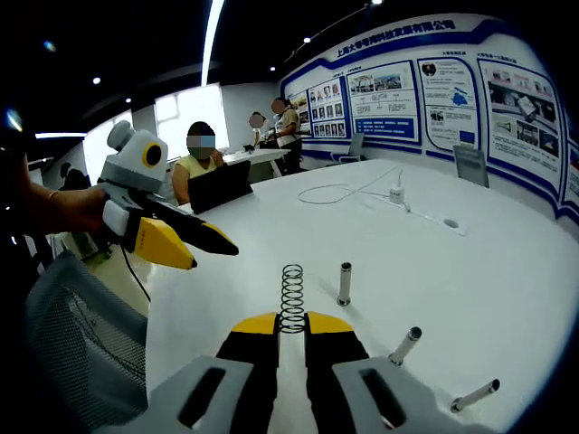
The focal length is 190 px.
Operator: What's the depth of the point at [387, 147] in this frame?
Robot: 7.2 ft
Operator: Please tell me whether the point at [213, 108] or the point at [286, 185] is farther from the camera.
Robot: the point at [213, 108]
Operator: Distance of the point at [200, 84] from the lens?
Robot: 10.3 ft
Operator: Measure how far the point at [387, 147] and the point at [261, 166] are from each other.
Robot: 6.1 ft
Operator: 20 ft — is the point at [261, 166] closer than that to the camera?
Robot: yes
